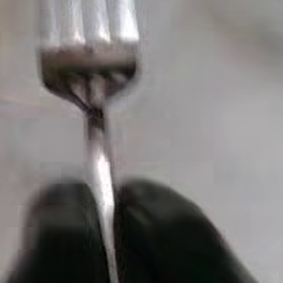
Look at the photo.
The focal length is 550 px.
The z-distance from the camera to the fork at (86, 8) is 0.119 m.
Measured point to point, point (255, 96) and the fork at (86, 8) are 0.663 m apart.
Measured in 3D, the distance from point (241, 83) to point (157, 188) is 0.696 m.
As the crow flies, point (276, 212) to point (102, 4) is 0.593 m.
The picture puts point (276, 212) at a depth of 0.678 m.
